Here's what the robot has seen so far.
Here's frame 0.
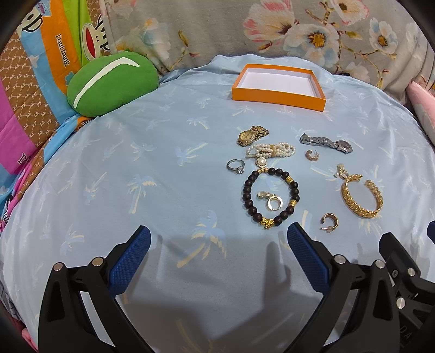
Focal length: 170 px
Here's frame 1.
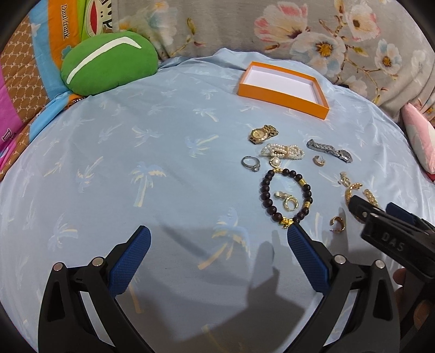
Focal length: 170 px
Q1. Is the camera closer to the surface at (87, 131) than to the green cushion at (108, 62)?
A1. Yes

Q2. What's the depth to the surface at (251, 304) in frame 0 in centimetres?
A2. 9.2

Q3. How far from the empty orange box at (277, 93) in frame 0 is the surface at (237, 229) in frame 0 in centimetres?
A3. 28.8

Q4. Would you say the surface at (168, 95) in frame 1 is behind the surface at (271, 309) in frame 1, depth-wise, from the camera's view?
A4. Yes

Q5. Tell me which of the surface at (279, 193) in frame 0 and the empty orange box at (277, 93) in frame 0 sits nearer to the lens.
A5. surface at (279, 193) in frame 0

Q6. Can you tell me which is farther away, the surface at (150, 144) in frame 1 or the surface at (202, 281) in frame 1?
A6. surface at (150, 144) in frame 1

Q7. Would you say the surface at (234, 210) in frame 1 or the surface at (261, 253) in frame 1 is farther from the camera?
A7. surface at (234, 210) in frame 1

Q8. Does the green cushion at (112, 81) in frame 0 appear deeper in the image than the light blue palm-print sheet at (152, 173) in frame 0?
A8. Yes

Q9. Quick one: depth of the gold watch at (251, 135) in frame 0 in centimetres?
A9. 21.7

